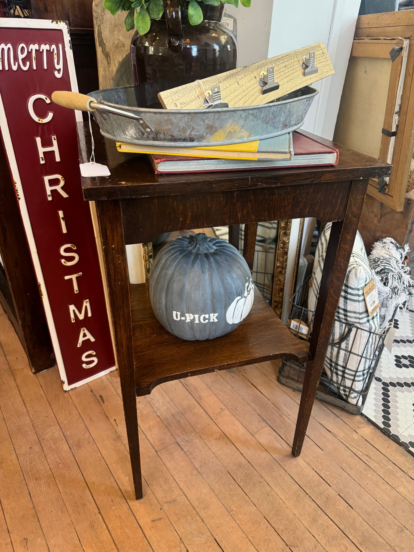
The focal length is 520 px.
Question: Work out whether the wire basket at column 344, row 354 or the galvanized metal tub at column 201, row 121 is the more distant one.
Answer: the wire basket

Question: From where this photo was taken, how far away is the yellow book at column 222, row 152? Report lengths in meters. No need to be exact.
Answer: roughly 0.80 meters

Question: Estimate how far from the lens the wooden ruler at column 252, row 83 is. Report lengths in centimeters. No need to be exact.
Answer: roughly 82 centimeters

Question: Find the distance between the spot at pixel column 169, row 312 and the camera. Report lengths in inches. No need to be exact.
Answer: roughly 43 inches

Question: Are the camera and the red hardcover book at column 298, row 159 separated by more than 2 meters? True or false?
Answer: false

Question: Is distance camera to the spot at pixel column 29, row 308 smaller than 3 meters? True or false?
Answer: true

